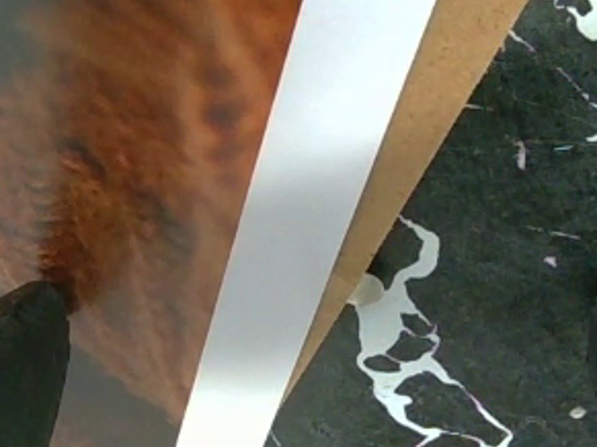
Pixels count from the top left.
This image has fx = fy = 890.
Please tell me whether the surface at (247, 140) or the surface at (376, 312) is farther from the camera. the surface at (376, 312)
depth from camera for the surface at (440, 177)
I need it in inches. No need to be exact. 5 inches
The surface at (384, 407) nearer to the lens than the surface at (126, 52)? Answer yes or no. no
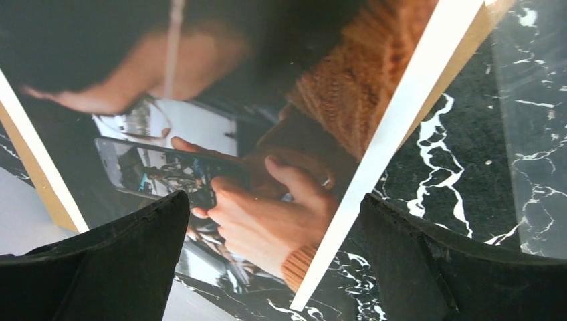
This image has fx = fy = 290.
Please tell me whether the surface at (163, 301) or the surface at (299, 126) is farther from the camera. the surface at (299, 126)
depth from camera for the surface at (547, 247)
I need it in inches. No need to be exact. 8 inches
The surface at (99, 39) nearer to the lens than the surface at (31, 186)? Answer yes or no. yes
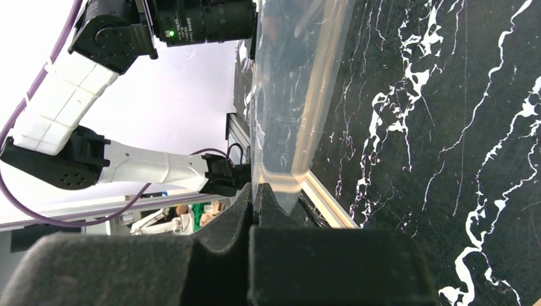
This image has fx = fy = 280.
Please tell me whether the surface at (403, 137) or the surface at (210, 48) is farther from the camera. the surface at (210, 48)
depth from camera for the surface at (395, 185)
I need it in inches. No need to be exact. 11 inches
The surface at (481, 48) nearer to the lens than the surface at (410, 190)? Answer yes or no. yes
